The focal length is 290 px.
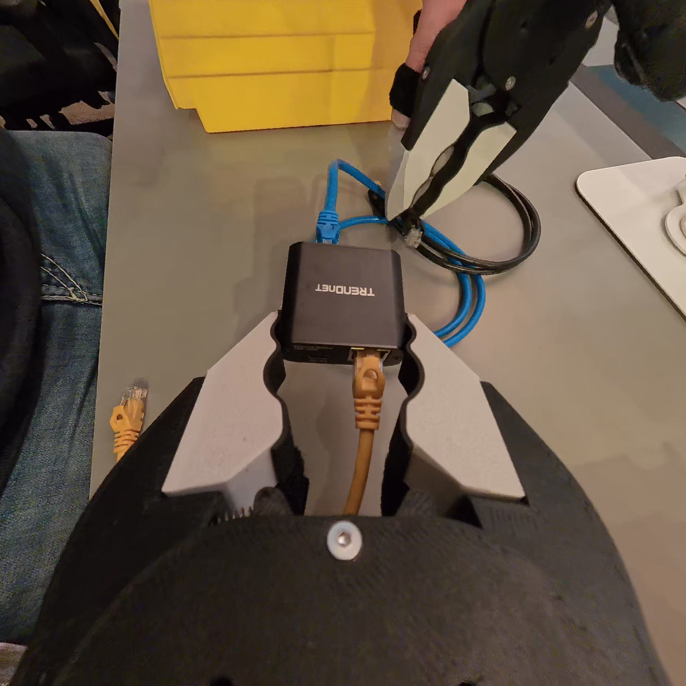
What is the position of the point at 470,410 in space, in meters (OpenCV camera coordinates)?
(0.036, 0.019, 0.080)

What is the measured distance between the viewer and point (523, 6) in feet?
0.466

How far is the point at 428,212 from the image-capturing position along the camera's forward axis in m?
0.232

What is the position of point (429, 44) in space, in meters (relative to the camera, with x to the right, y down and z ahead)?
(0.051, -0.178, 0.171)

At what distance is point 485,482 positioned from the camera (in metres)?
0.063

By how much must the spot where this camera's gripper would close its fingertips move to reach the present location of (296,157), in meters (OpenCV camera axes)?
(-0.049, -0.180, 0.149)

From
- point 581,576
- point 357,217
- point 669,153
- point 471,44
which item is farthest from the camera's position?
point 669,153

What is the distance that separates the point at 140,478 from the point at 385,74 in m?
0.381

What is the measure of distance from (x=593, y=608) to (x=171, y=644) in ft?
0.207

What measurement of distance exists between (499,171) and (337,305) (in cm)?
30.6

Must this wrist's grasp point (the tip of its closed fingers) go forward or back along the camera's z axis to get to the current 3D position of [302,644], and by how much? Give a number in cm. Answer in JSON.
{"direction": "back", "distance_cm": 11.3}

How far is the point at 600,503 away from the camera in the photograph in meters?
0.180

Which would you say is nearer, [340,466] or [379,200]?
[340,466]

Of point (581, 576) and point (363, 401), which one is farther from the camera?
point (363, 401)

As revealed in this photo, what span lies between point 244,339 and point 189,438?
0.045 m

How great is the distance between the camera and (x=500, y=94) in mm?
185

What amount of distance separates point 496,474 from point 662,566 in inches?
8.24

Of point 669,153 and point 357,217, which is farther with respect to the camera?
point 669,153

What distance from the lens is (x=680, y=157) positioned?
1.070 ft

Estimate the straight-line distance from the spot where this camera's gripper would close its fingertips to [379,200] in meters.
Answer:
0.168

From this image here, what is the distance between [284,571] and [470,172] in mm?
255

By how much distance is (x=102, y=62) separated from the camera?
82.2 centimetres

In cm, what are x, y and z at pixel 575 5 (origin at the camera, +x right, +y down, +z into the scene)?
(11.8, -17.2, 14.7)

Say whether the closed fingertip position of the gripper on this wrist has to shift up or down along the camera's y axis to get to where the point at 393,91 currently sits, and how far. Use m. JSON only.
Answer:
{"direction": "up", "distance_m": 0.153}

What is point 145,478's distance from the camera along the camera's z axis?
0.063m

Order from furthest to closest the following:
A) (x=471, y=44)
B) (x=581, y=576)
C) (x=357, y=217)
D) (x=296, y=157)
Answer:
(x=296, y=157), (x=357, y=217), (x=471, y=44), (x=581, y=576)

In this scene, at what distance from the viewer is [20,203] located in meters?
0.242
